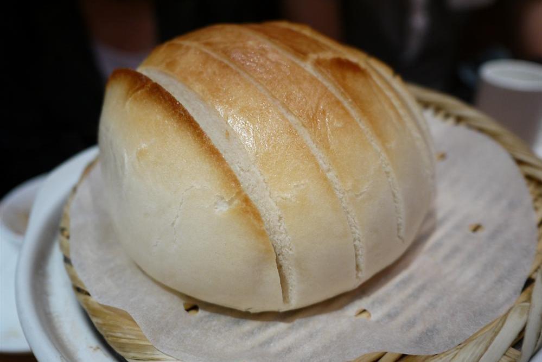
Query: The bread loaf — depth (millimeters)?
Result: 265 mm
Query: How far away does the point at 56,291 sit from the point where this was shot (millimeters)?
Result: 309 mm
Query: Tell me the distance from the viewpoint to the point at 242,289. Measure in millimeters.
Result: 269 mm
